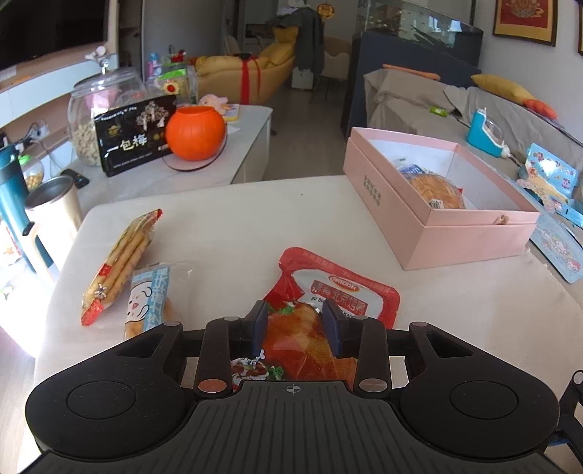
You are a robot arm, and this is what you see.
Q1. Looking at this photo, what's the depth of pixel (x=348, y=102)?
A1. About 1.940 m

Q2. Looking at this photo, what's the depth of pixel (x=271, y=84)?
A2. About 1.699 m

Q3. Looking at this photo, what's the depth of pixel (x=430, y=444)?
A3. About 0.038 m

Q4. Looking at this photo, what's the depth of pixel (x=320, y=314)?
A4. About 0.169 m

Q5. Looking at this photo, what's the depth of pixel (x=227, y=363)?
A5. About 0.071 m

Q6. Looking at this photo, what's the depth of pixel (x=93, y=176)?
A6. About 0.568 m

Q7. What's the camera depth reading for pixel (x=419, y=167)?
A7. About 0.351 m

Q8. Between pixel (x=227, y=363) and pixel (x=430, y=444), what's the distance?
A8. About 0.057 m

